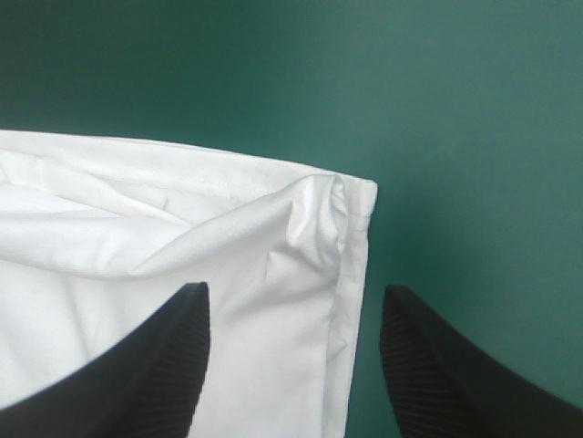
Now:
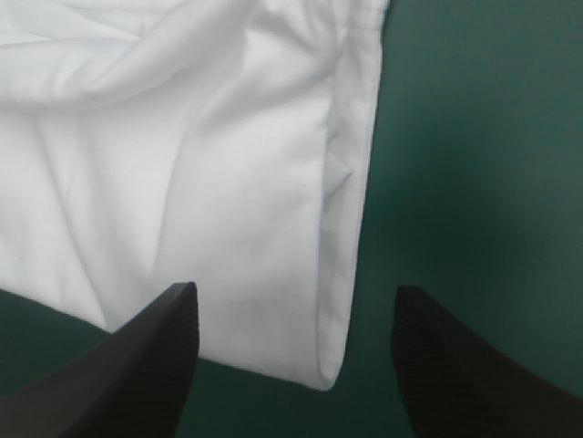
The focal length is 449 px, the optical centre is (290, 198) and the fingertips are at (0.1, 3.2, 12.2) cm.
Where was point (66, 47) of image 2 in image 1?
[107, 227]
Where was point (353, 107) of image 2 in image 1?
[346, 286]
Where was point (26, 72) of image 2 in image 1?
[70, 245]
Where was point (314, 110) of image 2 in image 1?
[321, 307]
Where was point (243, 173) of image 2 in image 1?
[263, 352]
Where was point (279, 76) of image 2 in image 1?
[296, 284]
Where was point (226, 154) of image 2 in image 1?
[247, 338]
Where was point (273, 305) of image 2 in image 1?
out of view
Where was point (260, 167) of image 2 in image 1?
[277, 348]
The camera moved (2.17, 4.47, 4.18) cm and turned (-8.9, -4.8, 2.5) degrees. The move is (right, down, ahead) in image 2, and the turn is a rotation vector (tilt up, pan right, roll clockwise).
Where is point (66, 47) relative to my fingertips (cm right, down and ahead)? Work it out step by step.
Match in image 1: (107, 227)
Lens distortion: small
Corrected for the turn = (107, 227) rotated by (8.9, 4.8, -2.5) degrees = (149, 164)
Shift in y = 164 - 47 = 117 px
Pixels from centre = 164 - 198 = -34 px
Depth = (focal length * move down - pixels from centre * move ahead) / shift = (449 * 4.47 - (-34) * 4.18) / 117 = (2007.03 - (-142.12)) / 117 = 2149.15 / 117 = 18.4 cm
Right of the camera = (x - centre x) * depth / focal length = (66 - 290) * 18.4 / 449 = -9.2 cm
Down from the camera = (y - centre y) * depth / focal length = (47 - 198) * 18.4 / 449 = -6.2 cm
Offset = (right, down, depth) - fingertips = (-9.2, -6.2, 18.4) - (0.1, 3.2, 12.2) = (-9.3, -9.4, 6.2) cm
Between the fingers? no
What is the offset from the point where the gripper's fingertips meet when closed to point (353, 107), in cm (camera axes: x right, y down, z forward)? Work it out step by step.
Match in image 1: (346, 286)
Lens distortion: small
Corrected for the turn = (346, 286) rotated by (8.9, 4.8, -2.5) degrees = (386, 213)
Shift in y = 213 - 107 = 106 px
Pixels from centre = 213 - 198 = 15 px
Depth = (focal length * move down - pixels from centre * move ahead) / shift = (449 * 4.47 - 15 * 4.18) / 106 = (2007.03 - 62.7) / 106 = 1944.33 / 106 = 18.3 cm
Right of the camera = (x - centre x) * depth / focal length = (353 - 290) * 18.3 / 449 = 2.6 cm
Down from the camera = (y - centre y) * depth / focal length = (107 - 198) * 18.3 / 449 = -3.7 cm
Offset = (right, down, depth) - fingertips = (2.6, -3.7, 18.3) - (0.1, 3.2, 12.2) = (2.5, -6.9, 6.1) cm
Between the fingers? no
